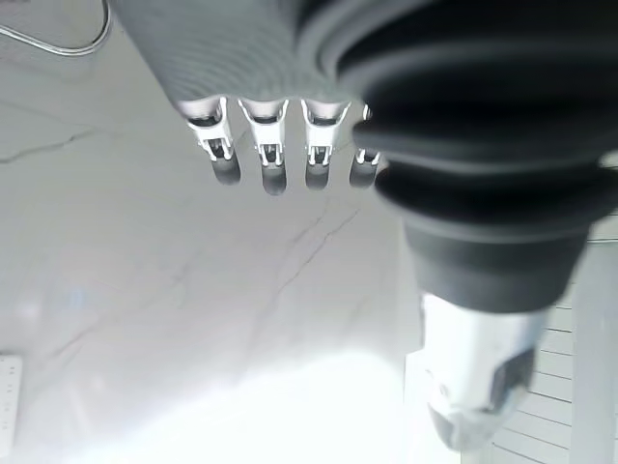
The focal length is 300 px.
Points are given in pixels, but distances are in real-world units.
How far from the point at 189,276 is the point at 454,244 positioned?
2.724 feet

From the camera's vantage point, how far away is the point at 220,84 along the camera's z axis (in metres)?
0.070

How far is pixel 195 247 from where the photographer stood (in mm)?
812

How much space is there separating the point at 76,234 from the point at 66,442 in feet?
1.518

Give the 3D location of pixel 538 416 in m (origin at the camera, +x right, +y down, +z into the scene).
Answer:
(0.974, 0.706, 1.270)

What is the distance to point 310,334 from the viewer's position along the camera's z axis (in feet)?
3.520

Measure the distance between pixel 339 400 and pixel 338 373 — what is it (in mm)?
105

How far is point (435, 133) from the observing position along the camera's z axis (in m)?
0.046

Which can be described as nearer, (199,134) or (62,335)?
(199,134)

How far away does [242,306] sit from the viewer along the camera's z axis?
905 mm

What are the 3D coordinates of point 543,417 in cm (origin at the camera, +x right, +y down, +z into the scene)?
(98.3, 70.1, 125.3)

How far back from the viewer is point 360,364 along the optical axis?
4.083 feet

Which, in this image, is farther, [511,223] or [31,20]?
[31,20]

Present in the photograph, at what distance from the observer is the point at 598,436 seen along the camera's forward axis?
1.088m

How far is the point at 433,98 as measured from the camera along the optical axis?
0.150 feet

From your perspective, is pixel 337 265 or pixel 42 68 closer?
pixel 42 68

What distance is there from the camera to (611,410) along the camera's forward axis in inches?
42.27

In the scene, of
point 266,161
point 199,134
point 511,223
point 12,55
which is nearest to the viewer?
point 511,223

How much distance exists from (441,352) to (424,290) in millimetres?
17

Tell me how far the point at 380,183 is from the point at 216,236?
83.6cm

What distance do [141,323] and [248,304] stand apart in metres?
0.287

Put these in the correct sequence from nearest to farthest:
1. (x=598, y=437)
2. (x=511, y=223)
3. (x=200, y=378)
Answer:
1. (x=511, y=223)
2. (x=200, y=378)
3. (x=598, y=437)

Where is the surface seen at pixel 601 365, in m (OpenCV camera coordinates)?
(1.118, 0.440, 1.129)
